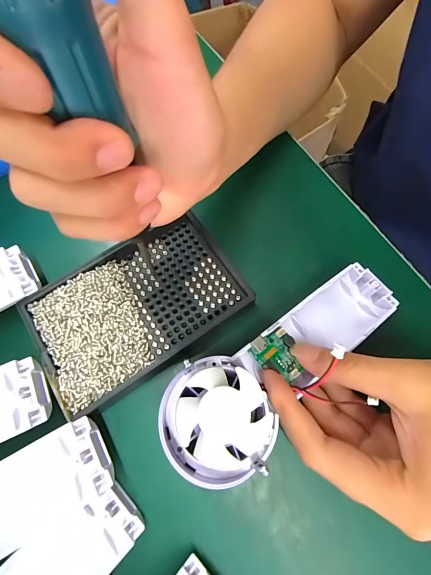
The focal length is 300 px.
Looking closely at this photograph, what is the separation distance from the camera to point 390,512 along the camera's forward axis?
0.124 m

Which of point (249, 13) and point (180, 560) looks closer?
point (180, 560)

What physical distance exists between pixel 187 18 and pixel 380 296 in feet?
0.644

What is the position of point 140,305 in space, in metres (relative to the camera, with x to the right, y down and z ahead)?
(-0.052, 0.013, 0.209)

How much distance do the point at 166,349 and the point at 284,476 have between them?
0.107 m

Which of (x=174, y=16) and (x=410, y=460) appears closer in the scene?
(x=174, y=16)

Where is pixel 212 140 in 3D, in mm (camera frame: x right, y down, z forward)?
(-1, -65, 131)

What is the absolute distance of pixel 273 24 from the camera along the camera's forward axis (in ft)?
0.723

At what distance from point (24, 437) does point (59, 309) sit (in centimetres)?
7.7

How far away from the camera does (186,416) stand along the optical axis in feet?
0.504

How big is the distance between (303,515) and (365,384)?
9.4cm

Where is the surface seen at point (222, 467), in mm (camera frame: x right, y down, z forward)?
(3, 86, 142)

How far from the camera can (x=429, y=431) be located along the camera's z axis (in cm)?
13.3

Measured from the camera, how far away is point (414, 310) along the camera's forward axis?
0.236 metres

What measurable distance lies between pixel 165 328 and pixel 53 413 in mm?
83

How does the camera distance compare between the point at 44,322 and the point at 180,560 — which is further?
the point at 44,322

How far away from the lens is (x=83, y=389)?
0.184 metres

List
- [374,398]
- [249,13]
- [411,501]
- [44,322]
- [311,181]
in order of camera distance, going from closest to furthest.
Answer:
[411,501]
[374,398]
[44,322]
[311,181]
[249,13]

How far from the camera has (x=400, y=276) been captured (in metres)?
0.241

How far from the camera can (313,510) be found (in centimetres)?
18.0

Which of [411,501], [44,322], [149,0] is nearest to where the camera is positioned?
[149,0]

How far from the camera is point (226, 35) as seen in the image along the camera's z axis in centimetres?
81.4

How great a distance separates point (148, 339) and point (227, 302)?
0.060 meters
